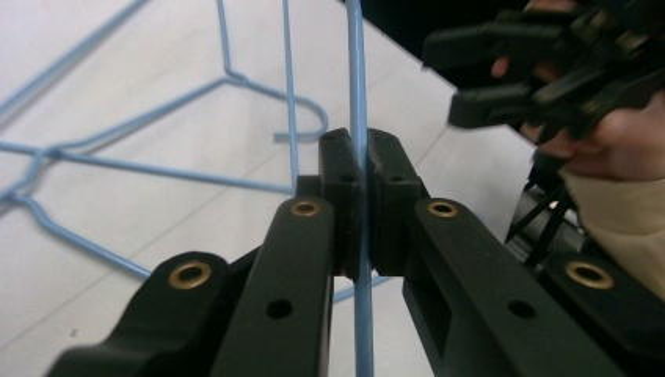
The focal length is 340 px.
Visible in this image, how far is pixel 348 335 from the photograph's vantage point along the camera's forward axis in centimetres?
21.5

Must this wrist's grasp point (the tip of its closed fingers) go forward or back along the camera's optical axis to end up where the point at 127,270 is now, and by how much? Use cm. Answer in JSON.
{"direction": "forward", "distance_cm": 8.1}

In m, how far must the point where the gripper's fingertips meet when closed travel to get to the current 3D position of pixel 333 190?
0.02

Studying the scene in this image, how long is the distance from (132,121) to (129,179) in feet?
0.17

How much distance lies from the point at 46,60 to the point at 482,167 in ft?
1.29

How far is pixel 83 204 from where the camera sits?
20.0 cm

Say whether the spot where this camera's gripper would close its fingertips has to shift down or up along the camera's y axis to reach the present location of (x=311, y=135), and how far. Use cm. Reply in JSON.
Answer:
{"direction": "up", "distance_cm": 4.2}

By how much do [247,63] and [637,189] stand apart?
1.090 ft

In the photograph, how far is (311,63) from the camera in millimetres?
360

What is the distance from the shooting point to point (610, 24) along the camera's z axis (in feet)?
0.66

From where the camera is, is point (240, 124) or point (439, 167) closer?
point (240, 124)

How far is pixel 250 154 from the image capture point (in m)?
0.27

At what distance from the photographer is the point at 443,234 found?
0.07 metres

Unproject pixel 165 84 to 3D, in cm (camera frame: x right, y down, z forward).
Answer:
(-13.5, -8.4, 27.3)

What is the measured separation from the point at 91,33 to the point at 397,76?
0.997 ft

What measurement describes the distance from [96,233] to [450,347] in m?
0.20

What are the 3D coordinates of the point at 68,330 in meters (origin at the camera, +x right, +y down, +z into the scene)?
(-0.129, 0.069, 0.165)

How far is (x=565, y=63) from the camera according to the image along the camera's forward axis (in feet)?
0.73

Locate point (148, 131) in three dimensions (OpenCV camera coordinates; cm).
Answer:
(-13.2, -4.1, 24.3)

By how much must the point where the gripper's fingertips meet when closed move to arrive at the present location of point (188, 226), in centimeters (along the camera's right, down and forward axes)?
(-9.6, 2.9, 10.8)

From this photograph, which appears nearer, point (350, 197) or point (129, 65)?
point (350, 197)

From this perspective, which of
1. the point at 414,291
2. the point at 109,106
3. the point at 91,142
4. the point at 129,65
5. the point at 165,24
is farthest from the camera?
the point at 165,24

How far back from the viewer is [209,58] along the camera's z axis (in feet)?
1.01

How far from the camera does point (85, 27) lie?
0.28 meters

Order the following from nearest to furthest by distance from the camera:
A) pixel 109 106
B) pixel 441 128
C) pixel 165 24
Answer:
pixel 109 106
pixel 165 24
pixel 441 128

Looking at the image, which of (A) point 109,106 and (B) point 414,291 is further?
(A) point 109,106

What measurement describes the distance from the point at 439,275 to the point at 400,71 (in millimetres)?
390
